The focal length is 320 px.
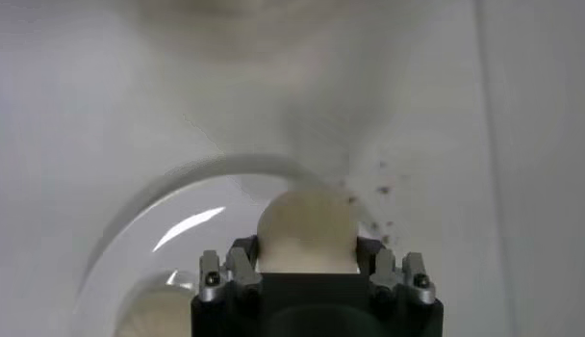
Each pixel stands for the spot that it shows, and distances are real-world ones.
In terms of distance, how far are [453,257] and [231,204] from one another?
0.992 ft

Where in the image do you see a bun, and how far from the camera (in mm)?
[305,229], 215 mm

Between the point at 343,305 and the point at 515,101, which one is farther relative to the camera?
the point at 515,101

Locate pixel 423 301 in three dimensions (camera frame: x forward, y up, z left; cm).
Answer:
(14.8, -6.3, -6.2)

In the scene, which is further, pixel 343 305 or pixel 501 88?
pixel 501 88

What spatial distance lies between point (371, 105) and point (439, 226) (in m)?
0.186

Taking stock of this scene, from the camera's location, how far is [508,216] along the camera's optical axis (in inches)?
17.26

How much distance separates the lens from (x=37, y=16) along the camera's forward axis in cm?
36.0

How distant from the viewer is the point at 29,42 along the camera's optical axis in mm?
355

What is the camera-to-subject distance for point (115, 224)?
0.349 metres

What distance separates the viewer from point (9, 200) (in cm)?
33.3

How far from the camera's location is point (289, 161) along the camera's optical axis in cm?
39.3

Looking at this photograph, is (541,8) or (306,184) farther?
(541,8)

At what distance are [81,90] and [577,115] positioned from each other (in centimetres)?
69.0

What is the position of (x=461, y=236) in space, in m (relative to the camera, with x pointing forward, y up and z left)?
(0.426, -0.092, -0.229)

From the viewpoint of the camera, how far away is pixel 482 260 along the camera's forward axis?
0.424 meters

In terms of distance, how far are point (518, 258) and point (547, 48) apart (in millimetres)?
321

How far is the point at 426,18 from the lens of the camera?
1.504ft
